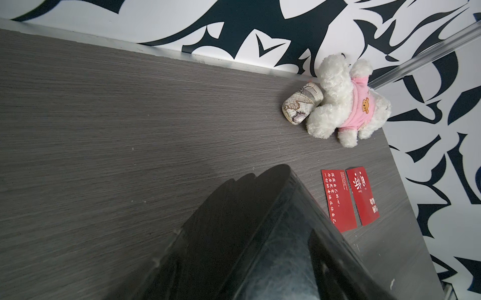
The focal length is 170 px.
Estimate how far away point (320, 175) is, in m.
0.42
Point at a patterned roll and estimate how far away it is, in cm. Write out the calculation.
Location: (301, 103)
Edges: (293, 94), (311, 111)
Apparent size = √((311 - 293)² + (111 - 94)²) = 25 px
True size ≈ 6.0 cm
Depth = focal length · true size / apparent size = 170 · 6.0 / 25 = 40.8 cm
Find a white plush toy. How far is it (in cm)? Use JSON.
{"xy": [353, 109], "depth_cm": 44.5}
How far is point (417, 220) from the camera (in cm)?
65.4
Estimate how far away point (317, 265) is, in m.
0.08
